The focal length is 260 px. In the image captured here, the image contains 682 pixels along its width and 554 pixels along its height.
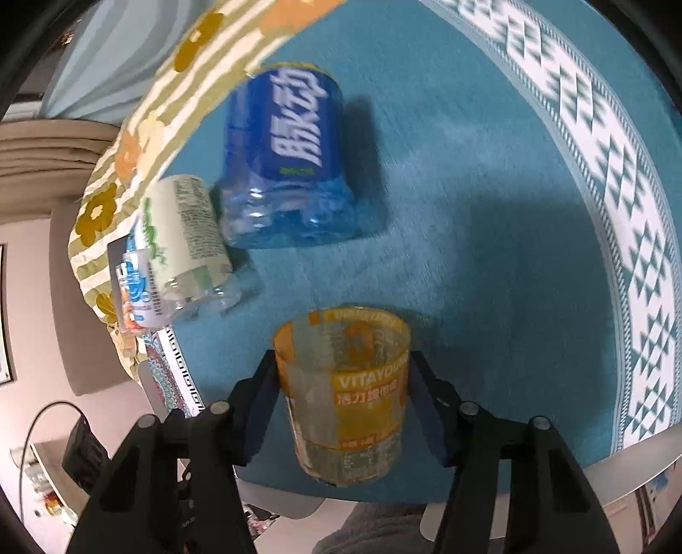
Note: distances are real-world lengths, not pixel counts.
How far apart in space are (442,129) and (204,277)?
0.565 ft

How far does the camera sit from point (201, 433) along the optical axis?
0.199 ft

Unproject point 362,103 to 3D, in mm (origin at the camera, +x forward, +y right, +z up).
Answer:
(128, 12, 112)

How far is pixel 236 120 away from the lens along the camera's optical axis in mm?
95

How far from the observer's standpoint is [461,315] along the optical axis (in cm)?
12.3

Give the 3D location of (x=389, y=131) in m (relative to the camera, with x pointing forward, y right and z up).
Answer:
(0.124, 0.027, 0.088)

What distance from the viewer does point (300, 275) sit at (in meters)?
0.17

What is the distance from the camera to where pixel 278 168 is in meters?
0.09

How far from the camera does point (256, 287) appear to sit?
0.19 metres

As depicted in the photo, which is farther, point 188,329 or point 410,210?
point 188,329

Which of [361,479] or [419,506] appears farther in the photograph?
[419,506]

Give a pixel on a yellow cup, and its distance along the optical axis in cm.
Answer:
(345, 401), 8.7 cm

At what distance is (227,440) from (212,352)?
0.635 feet

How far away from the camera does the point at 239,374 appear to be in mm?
217

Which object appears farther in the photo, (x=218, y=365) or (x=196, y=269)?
(x=218, y=365)

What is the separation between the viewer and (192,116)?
484 mm

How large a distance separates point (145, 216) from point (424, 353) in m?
0.22

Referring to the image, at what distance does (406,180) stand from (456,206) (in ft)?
0.10
